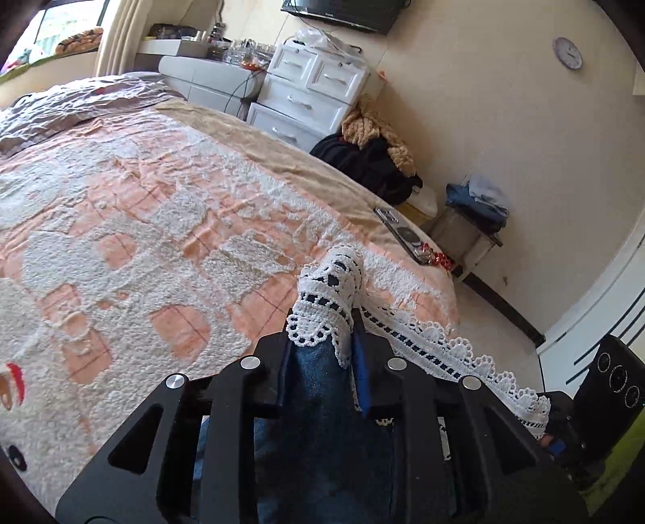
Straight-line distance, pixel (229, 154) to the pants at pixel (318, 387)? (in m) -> 0.462 m.
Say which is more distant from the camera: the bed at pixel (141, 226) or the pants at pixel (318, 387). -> The bed.
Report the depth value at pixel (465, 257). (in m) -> 1.303 m.
